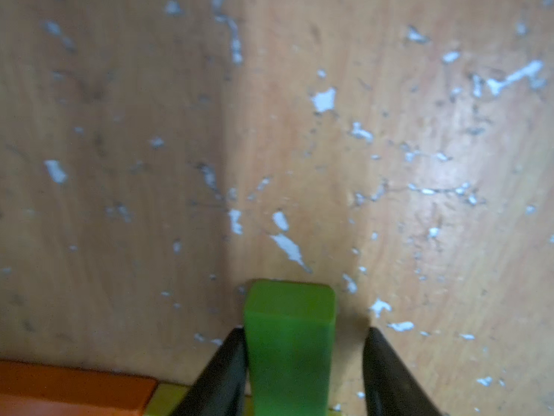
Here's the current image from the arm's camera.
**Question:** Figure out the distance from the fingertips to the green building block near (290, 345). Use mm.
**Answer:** 14 millimetres.

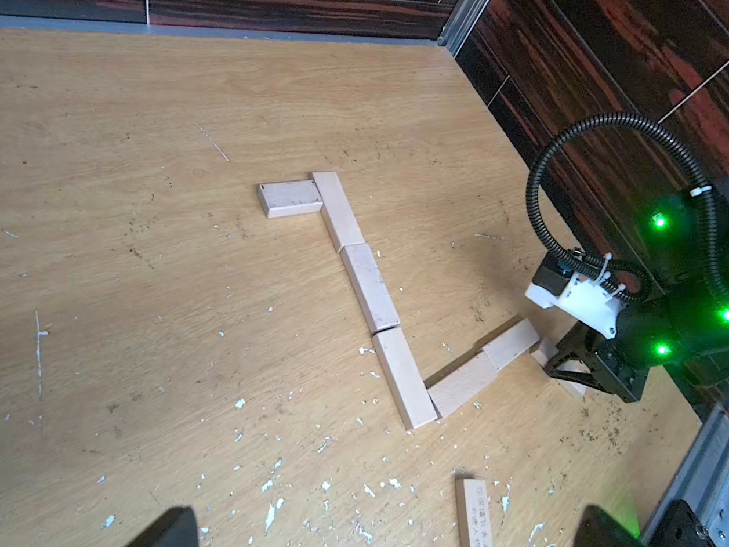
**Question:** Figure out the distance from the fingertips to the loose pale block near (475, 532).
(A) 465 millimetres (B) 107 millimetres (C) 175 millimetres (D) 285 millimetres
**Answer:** (D)

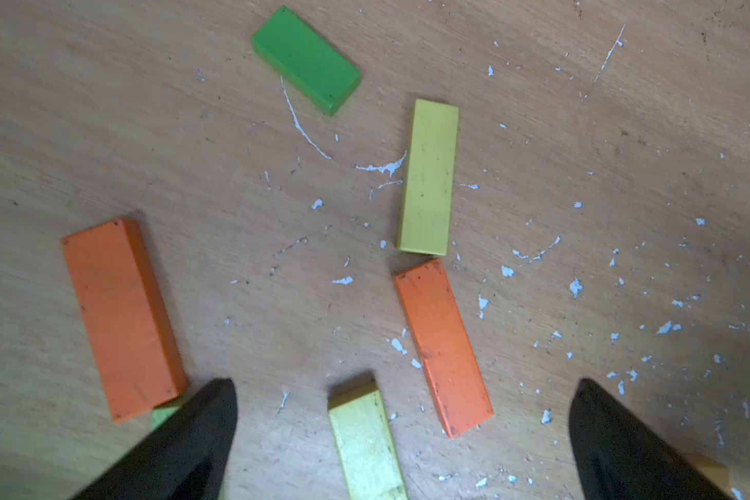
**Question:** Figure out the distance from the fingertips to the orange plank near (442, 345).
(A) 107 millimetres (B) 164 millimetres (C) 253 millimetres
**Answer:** (A)

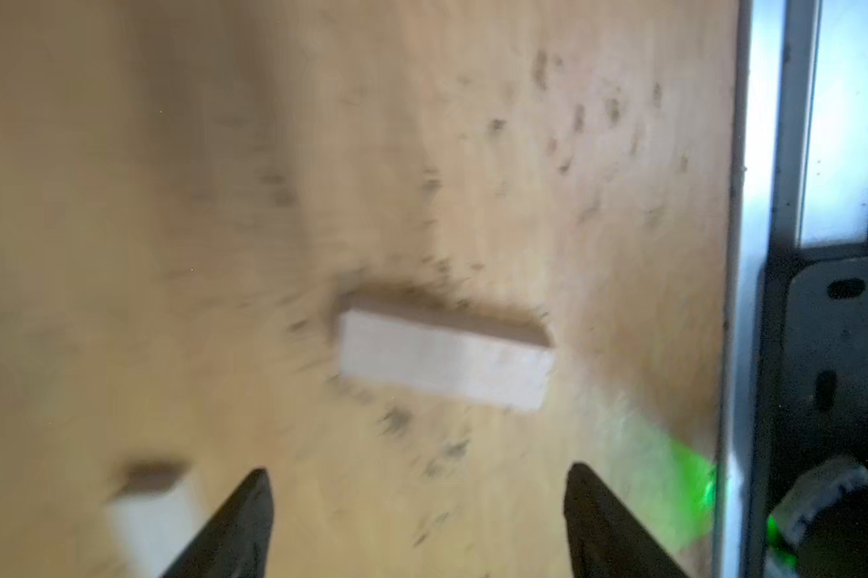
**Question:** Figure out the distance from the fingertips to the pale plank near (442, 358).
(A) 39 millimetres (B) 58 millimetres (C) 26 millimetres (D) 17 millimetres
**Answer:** (B)

